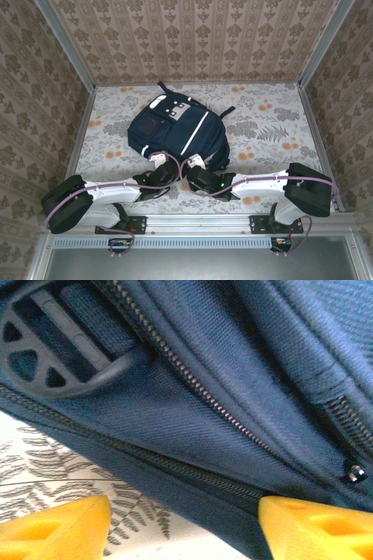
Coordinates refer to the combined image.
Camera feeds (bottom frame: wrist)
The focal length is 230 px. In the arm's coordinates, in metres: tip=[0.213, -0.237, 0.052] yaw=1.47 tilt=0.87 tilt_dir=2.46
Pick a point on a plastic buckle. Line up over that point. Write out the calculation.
Plastic buckle: at (53, 350)
Going straight down, the gripper lands at: (185, 502)
Gap right in the image: about -0.056 m
Gap up in the image: about 0.048 m
Image right, in the arm's axes = (cos(yaw), sin(yaw)) = (cos(1.47), sin(1.47)) = (0.101, 0.995)
Image up, in the arm's axes = (-sin(yaw), cos(yaw)) = (-0.995, 0.101)
Move = gap right * image right + gap up * image up = -0.056 * (0.101, 0.995) + 0.048 * (-0.995, 0.101) = (-0.053, -0.051) m
Target = tip + move = (0.213, -0.237) + (-0.053, -0.051) = (0.160, -0.288) m
Length of the move = sqrt((-0.053)^2 + (-0.051)^2) = 0.074 m
Already lined up (within 0.02 m)? 0.074 >= 0.02, so no
